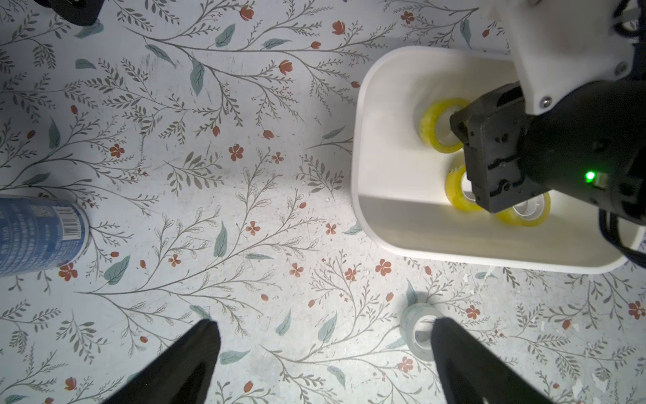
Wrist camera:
Operator: I need the approach-axis distance from the fingertips to the yellow-tinted tape roll seen at (458, 201). (Unit: mm)
Robot: Ignoring sideways offset, the yellow-tinted tape roll seen at (458, 201) is ahead of the fingertips along the gripper's axis by 147 mm.
Operator: Is the gripper currently to the right of the yellow-tinted tape roll seen at (458, 201), so that it must move left?
Robot: nope
